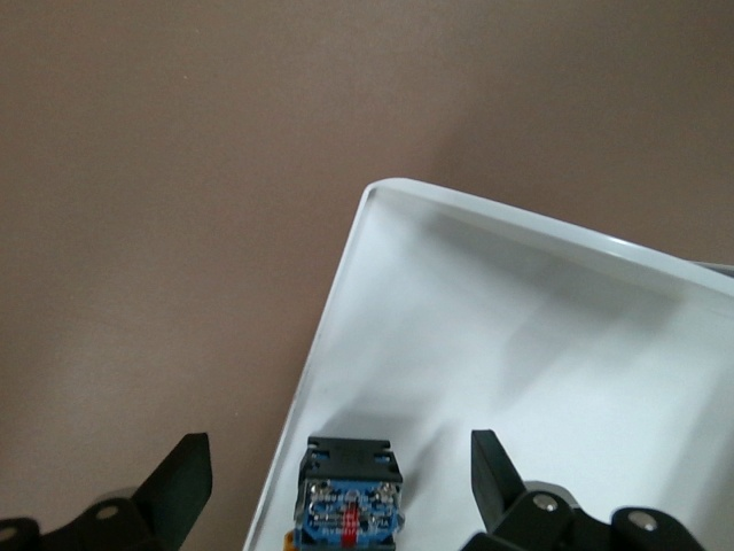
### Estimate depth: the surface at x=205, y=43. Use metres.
0.281 metres

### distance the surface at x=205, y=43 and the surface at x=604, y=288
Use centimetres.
27.4 centimetres

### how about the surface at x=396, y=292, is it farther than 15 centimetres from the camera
yes

